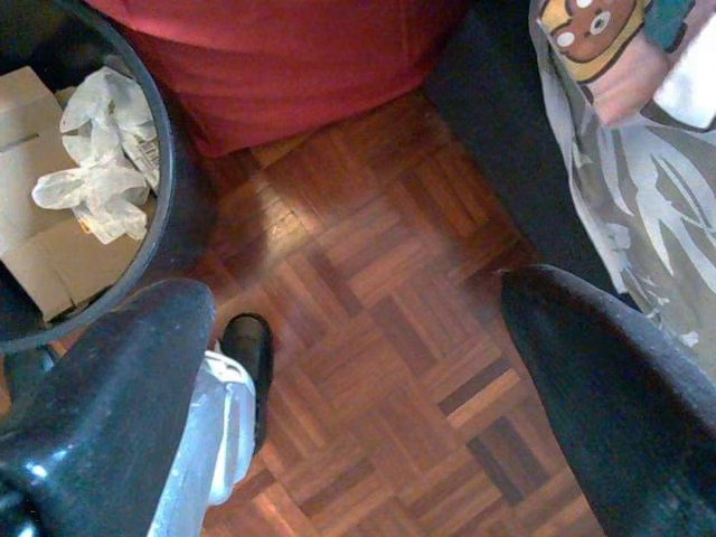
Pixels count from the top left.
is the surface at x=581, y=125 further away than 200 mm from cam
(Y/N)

Y

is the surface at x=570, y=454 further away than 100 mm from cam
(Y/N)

N

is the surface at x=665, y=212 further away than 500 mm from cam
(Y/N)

N

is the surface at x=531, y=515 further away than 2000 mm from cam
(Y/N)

N

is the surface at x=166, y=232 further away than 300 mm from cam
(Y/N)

Y

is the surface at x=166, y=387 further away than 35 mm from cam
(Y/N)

Y

